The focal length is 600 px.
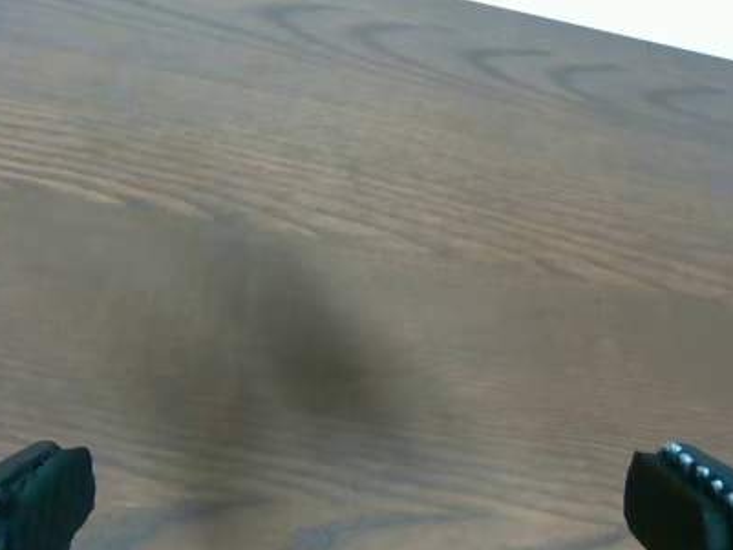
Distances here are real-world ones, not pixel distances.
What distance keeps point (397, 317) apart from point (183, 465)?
162 millimetres

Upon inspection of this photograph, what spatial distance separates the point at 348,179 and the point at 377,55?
162 mm

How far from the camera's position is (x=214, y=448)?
33.0cm

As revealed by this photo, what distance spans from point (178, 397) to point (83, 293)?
91 millimetres

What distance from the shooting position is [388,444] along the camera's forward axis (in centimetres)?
35.1

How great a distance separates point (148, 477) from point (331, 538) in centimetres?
10.2

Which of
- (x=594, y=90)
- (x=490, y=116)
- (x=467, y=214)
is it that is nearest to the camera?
(x=467, y=214)

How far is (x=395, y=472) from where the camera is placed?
343 millimetres

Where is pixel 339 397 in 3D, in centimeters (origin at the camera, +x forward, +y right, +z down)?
(36.1, -1.7, 7.4)

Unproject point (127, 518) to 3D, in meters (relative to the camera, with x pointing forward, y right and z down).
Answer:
(0.302, -0.122, 0.124)

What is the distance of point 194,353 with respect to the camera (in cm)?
35.7

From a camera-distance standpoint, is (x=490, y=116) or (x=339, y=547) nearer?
(x=339, y=547)

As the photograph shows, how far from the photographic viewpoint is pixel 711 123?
60.2cm

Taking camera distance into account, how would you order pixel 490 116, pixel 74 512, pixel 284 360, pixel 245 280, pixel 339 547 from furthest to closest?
pixel 490 116 > pixel 245 280 > pixel 284 360 > pixel 339 547 > pixel 74 512

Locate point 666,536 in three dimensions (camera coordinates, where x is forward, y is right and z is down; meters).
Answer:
(0.084, 0.043, 0.037)

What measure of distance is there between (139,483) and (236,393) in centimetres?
7.0

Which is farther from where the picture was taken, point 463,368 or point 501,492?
point 463,368

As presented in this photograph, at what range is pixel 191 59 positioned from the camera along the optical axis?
1.629 ft

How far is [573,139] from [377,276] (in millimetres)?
254

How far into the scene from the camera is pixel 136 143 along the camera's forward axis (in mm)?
435

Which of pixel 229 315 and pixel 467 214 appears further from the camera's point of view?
pixel 467 214

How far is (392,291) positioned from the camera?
1.346 ft

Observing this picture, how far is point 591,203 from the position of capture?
19.70 inches
